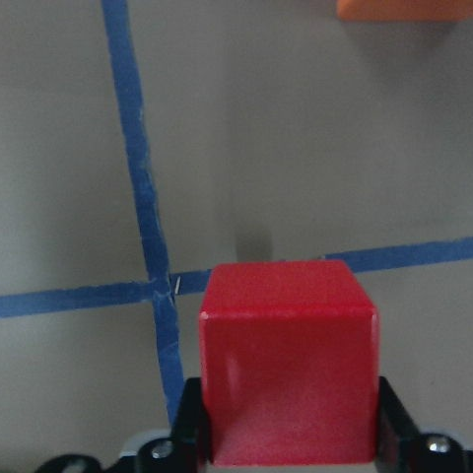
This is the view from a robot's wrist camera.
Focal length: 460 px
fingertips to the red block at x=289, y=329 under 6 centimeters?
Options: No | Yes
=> Yes
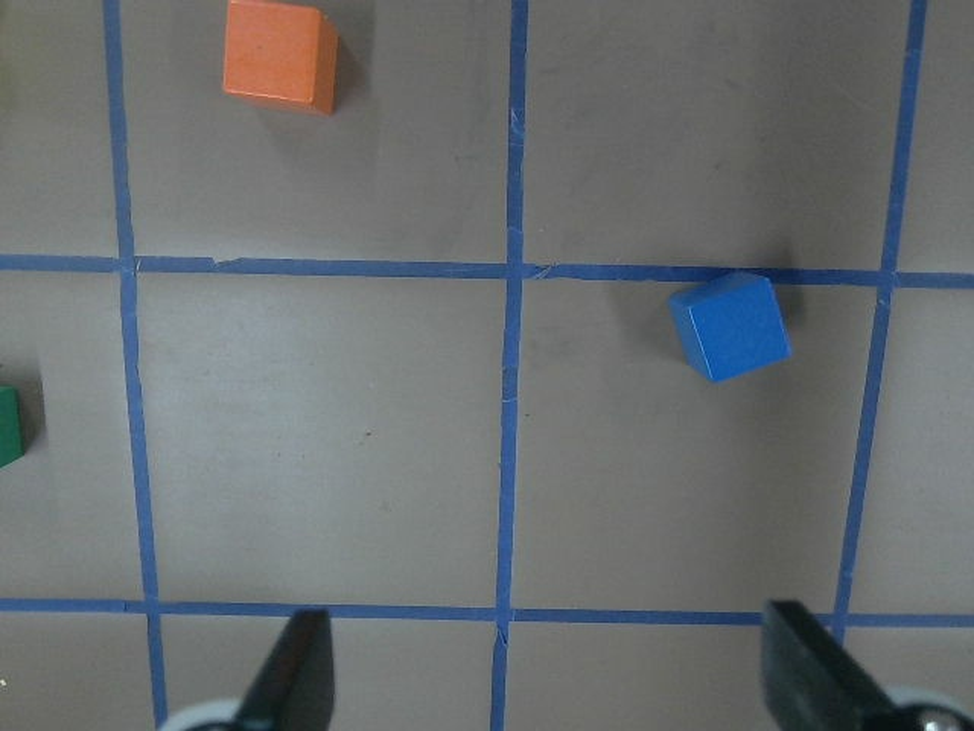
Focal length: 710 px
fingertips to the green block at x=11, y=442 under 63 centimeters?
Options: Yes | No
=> Yes
